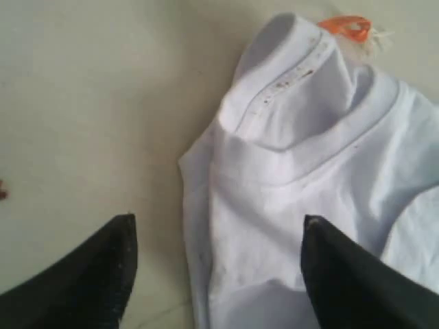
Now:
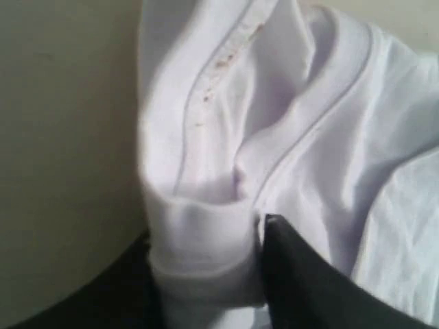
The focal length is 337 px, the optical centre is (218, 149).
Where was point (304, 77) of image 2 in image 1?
[346, 107]
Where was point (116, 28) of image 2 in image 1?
[232, 63]
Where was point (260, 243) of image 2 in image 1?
moved
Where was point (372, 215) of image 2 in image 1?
[396, 227]
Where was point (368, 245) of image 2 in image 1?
[390, 250]
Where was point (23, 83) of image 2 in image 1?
[176, 86]
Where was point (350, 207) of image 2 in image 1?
[376, 216]
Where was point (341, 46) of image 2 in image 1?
[376, 89]
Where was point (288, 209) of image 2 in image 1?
[328, 202]
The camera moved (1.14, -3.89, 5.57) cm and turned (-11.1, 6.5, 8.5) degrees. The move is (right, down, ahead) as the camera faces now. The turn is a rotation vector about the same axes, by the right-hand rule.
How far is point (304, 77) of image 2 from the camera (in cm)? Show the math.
Match in image 1: (346, 107)
Lens distortion: small
Without the rotation = (346, 107) rotated by (11.1, -6.5, -8.5) degrees = (297, 25)
Shift in y = 25 - 77 = -52 px
Pixels from centre = 25 - 149 = -124 px
Depth = (focal length · move down - pixels from centre · move ahead) / shift = (337 · (-3.89) - (-124) · 5.57) / (-52) = (-1310.93 - (-690.68)) / (-52) = -620.25 / (-52) = 11.9 cm
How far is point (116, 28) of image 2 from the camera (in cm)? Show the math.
Match in image 1: (232, 63)
Lens distortion: small
Without the rotation = (232, 63) rotated by (11.1, -6.5, -8.5) degrees = (174, -10)
Shift in x = 174 - 116 = 58 px
Pixels from centre = 174 - 218 = -44 px
Depth = (focal length · move right - pixels from centre · move ahead) / shift = (337 · 1.14 - (-44) · 5.57) / 58 = (384.18 - (-245.08)) / 58 = 629.26 / 58 = 10.8 cm
